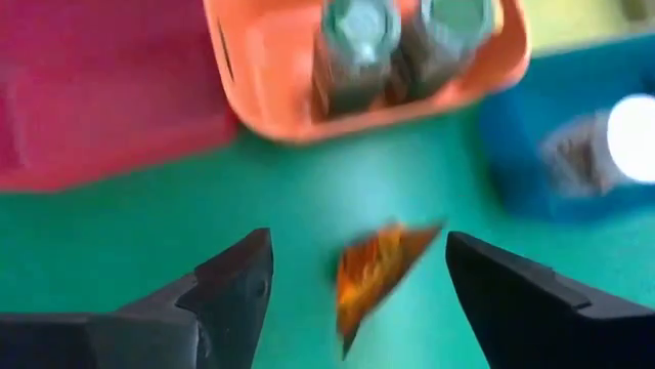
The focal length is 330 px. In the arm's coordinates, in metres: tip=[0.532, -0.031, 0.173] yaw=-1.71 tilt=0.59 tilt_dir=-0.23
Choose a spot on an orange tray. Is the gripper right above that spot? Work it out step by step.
Orange tray: pixel (262, 30)
Going straight down, the gripper lands at: (331, 255)
Error right in the picture ~ -0.063 m
Error up in the picture ~ 0.188 m
Picture right, in the arm's axes = (cos(yaw), sin(yaw)) = (cos(-1.71), sin(-1.71)) = (-0.139, -0.990)
Picture up, in the arm's axes = (-sin(yaw), cos(yaw)) = (0.990, -0.139)
Move = error right * picture right + error up * picture up = -0.063 * (-0.139, -0.990) + 0.188 * (0.990, -0.139) = (0.195, 0.036) m
Goal = tip + move = (0.532, -0.031) + (0.195, 0.036) = (0.727, 0.005) m
Length of the move = sqrt(0.195**2 + 0.036**2) = 0.198 m
Lined up (within 0.02 m)? 0.198 >= 0.02, so no
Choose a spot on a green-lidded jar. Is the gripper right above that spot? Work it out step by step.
Green-lidded jar: pixel (358, 36)
Going straight down, the gripper lands at: (331, 255)
Error right in the picture ~ 0.006 m
Error up in the picture ~ 0.112 m
Picture right, in the arm's axes = (cos(yaw), sin(yaw)) = (cos(-1.71), sin(-1.71)) = (-0.139, -0.990)
Picture up, in the arm's axes = (-sin(yaw), cos(yaw)) = (0.990, -0.139)
Move = error right * picture right + error up * picture up = 0.006 * (-0.139, -0.990) + 0.112 * (0.990, -0.139) = (0.110, -0.022) m
Goal = tip + move = (0.532, -0.031) + (0.110, -0.022) = (0.642, -0.053) m
Length of the move = sqrt(0.110**2 + (-0.022)**2) = 0.112 m
Lined up (within 0.02 m)? 0.112 >= 0.02, so no
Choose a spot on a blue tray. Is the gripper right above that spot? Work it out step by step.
Blue tray: pixel (576, 81)
Going straight down, the gripper lands at: (331, 255)
Error right in the picture ~ 0.224 m
Error up in the picture ~ 0.158 m
Picture right, in the arm's axes = (cos(yaw), sin(yaw)) = (cos(-1.71), sin(-1.71)) = (-0.139, -0.990)
Picture up, in the arm's axes = (-sin(yaw), cos(yaw)) = (0.990, -0.139)
Move = error right * picture right + error up * picture up = 0.224 * (-0.139, -0.990) + 0.158 * (0.990, -0.139) = (0.125, -0.244) m
Goal = tip + move = (0.532, -0.031) + (0.125, -0.244) = (0.657, -0.275) m
Length of the move = sqrt(0.125**2 + (-0.244)**2) = 0.274 m
Lined up (within 0.02 m)? 0.274 >= 0.02, so no
